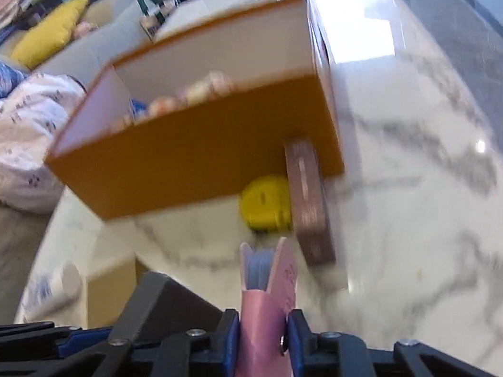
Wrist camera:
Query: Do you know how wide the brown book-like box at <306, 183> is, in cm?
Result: 2.4 centimetres
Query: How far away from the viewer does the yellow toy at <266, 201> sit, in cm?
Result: 31.6 centimetres
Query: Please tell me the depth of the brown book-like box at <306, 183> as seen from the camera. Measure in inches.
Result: 10.3 inches
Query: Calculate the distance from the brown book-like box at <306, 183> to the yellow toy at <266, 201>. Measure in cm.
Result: 6.3 centimetres
